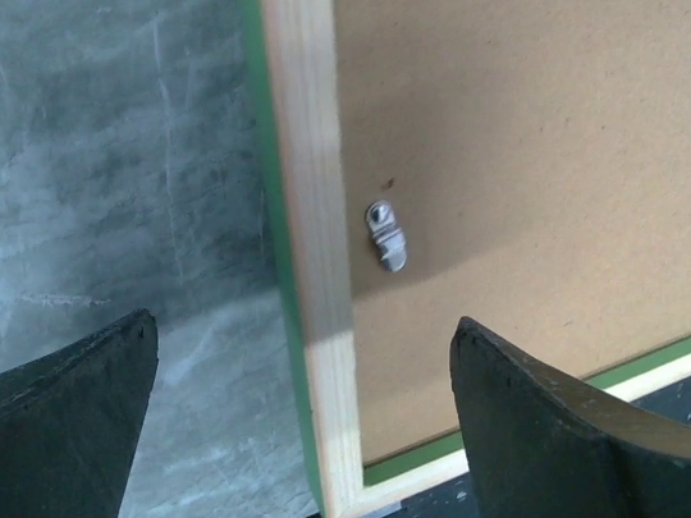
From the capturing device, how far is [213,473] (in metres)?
0.189

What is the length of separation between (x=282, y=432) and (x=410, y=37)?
0.440 feet

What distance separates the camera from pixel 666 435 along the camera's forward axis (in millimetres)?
74

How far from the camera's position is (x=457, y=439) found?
21.7cm

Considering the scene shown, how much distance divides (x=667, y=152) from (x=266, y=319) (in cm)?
14.5

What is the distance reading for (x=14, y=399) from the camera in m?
0.083

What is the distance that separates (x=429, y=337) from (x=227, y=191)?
8.3cm

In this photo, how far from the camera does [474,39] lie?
0.148 metres

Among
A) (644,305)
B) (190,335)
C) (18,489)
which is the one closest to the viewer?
(18,489)

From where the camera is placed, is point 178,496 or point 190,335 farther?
point 178,496

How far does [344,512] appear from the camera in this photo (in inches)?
7.66

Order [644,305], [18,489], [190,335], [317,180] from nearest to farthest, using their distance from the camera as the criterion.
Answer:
[18,489], [317,180], [190,335], [644,305]

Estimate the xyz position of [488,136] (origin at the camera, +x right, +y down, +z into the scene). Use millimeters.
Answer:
(41, -35, 160)

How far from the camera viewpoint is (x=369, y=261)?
0.160 metres

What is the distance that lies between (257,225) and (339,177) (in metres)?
0.027

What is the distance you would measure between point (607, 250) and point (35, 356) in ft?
0.613

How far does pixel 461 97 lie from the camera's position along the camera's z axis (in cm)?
15.4

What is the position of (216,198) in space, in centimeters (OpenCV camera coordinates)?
(-3.3, -1.6, 14.2)

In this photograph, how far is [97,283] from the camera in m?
0.139

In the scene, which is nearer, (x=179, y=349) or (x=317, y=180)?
(x=317, y=180)

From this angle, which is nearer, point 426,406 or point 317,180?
point 317,180

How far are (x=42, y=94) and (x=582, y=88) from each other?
14.4 cm

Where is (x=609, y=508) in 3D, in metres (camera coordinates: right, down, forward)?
(0.032, 0.030, 0.068)
